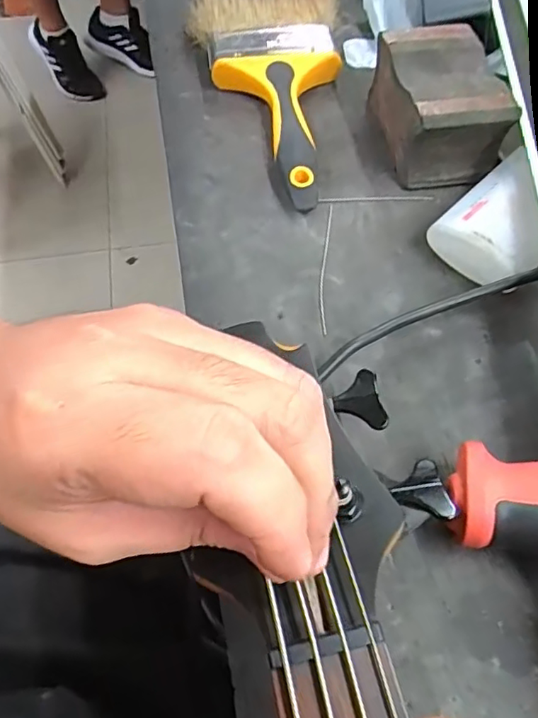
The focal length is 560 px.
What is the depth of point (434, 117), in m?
0.359
